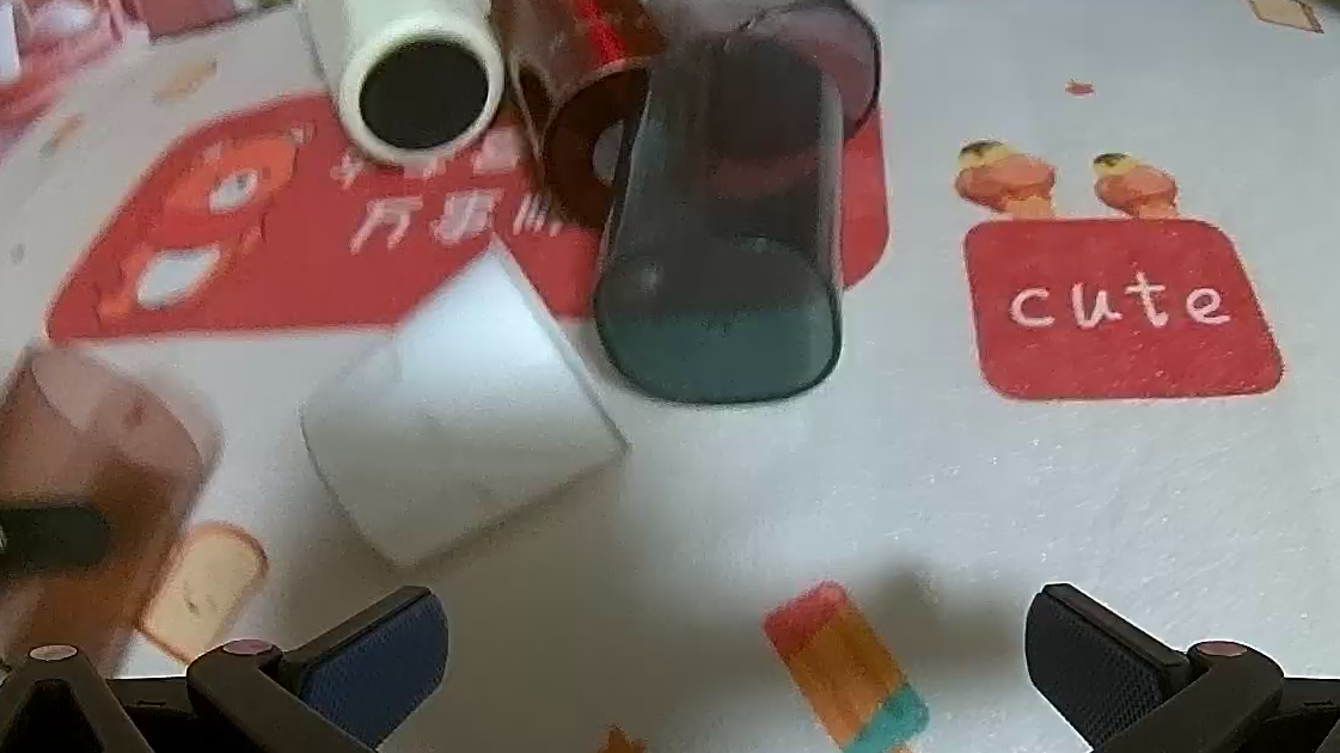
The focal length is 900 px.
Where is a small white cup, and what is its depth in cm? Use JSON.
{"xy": [476, 411], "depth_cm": 19.2}
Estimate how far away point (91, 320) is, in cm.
31.8
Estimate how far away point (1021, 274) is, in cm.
26.5
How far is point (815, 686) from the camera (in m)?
0.189
